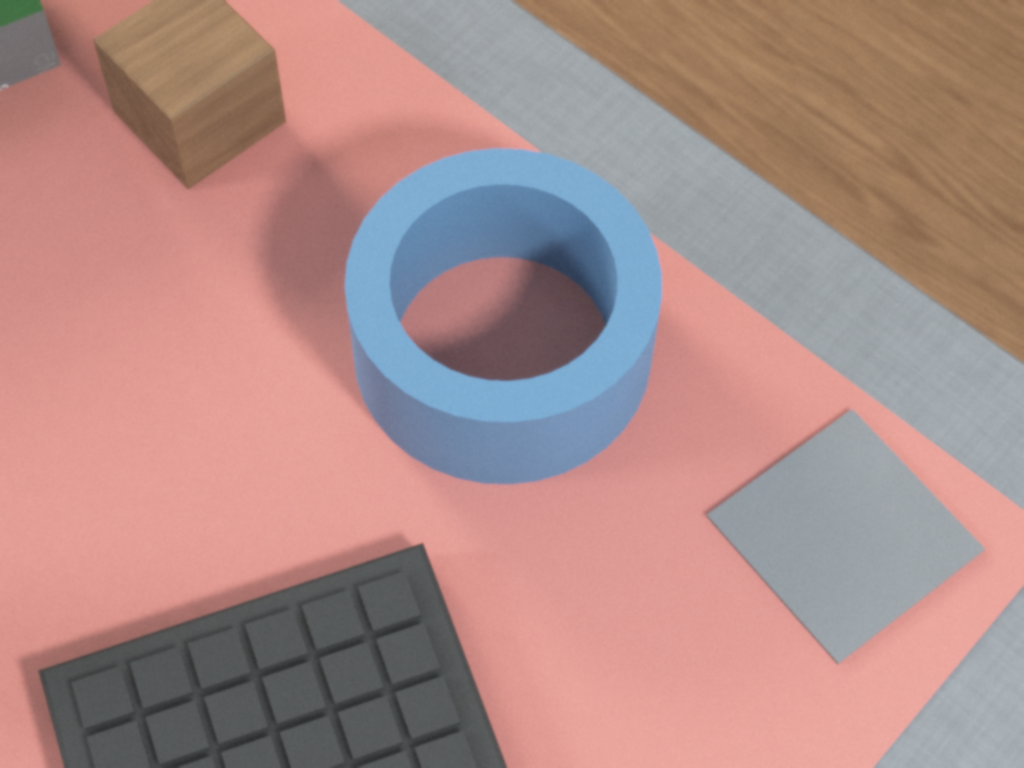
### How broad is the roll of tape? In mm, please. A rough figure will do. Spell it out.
One hundred two millimetres.

